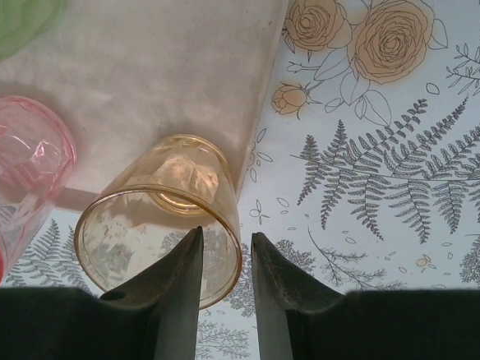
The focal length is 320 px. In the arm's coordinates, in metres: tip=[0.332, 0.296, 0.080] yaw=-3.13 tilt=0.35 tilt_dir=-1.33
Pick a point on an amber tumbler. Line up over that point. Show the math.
Amber tumbler: pixel (177, 189)
Where the gripper would land: (235, 182)
Offset right in the picture ≈ -0.019 m
Offset up in the picture ≈ 0.030 m (as if seen from straight overhead; perspective puts the point's pixel below the landing spot)
Picture right, in the arm's axes = (cos(yaw), sin(yaw)) = (cos(-3.13), sin(-3.13)) = (-1.000, -0.012)
Picture up, in the arm's axes = (-sin(yaw), cos(yaw)) = (0.012, -1.000)
Move = offset right · picture right + offset up · picture up = -0.019 · (-1.000, -0.012) + 0.030 · (0.012, -1.000) = (0.019, -0.030) m
New position = tip + move = (0.332, 0.296) + (0.019, -0.030) = (0.351, 0.266) m
Distance to move = √(0.019² + (-0.030)²) = 0.036 m
Lined up before moving (within 0.02 m)? 0.036 ≥ 0.02, so no
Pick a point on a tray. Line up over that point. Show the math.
Tray: pixel (135, 73)
Where the gripper would land: (235, 182)
Offset right in the picture ≈ -0.056 m
Offset up in the picture ≈ 0.060 m
Picture right, in the arm's axes = (cos(yaw), sin(yaw)) = (cos(-3.13), sin(-3.13)) = (-1.000, -0.012)
Picture up, in the arm's axes = (-sin(yaw), cos(yaw)) = (0.012, -1.000)
Move = offset right · picture right + offset up · picture up = -0.056 · (-1.000, -0.012) + 0.060 · (0.012, -1.000) = (0.057, -0.059) m
New position = tip + move = (0.332, 0.296) + (0.057, -0.059) = (0.389, 0.237) m
Distance to move = √(0.057² + (-0.059)²) = 0.082 m
Lined up before moving (within 0.02 m)? 0.082 ≥ 0.02, so no
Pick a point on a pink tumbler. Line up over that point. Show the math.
Pink tumbler: pixel (20, 145)
Where the gripper would land: (235, 182)
Offset right in the picture ≈ -0.108 m
Offset up in the picture ≈ 0.031 m
Picture right, in the arm's axes = (cos(yaw), sin(yaw)) = (cos(-3.13), sin(-3.13)) = (-1.000, -0.012)
Picture up, in the arm's axes = (-sin(yaw), cos(yaw)) = (0.012, -1.000)
Move = offset right · picture right + offset up · picture up = -0.108 · (-1.000, -0.012) + 0.031 · (0.012, -1.000) = (0.108, -0.030) m
New position = tip + move = (0.332, 0.296) + (0.108, -0.030) = (0.440, 0.266) m
Distance to move = √(0.108² + (-0.030)²) = 0.112 m
Lined up before moving (within 0.02 m)? 0.112 ≥ 0.02, so no
